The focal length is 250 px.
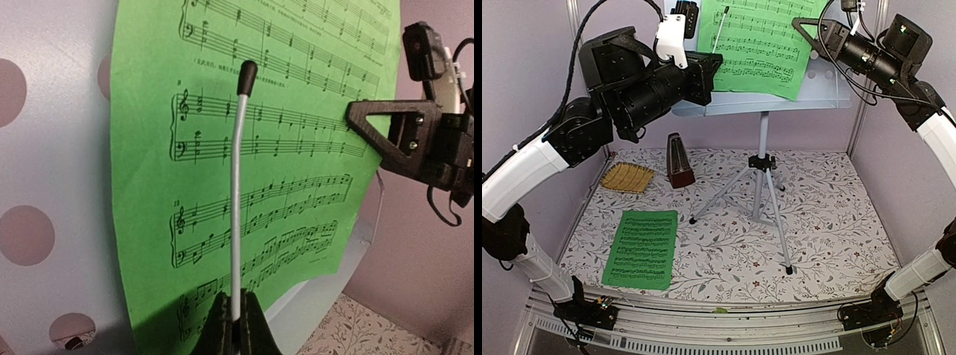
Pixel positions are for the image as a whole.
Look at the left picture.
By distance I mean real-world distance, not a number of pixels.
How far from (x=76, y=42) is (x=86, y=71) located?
0.01 m

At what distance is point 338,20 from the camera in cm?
13.2

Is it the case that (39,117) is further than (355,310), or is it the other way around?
(355,310)

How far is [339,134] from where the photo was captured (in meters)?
0.17

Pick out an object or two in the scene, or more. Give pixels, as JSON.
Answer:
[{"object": "wire page-holder", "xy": [236, 207]}]

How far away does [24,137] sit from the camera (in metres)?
0.06

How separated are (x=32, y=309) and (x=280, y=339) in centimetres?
17.9

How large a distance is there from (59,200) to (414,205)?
0.73 metres

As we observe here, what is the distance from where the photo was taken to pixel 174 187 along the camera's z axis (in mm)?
95

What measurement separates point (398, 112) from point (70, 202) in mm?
217

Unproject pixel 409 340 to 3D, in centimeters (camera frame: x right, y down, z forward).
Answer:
(50.1, 48.1, 49.4)

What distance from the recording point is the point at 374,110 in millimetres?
164

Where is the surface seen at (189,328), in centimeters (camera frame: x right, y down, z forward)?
(-2.5, 8.5, 12.1)

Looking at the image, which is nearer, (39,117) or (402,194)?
(39,117)

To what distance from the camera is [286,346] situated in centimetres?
16.7

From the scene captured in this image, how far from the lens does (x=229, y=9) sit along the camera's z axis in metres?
0.09

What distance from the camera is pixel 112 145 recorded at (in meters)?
0.08

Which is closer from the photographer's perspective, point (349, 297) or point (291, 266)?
point (291, 266)
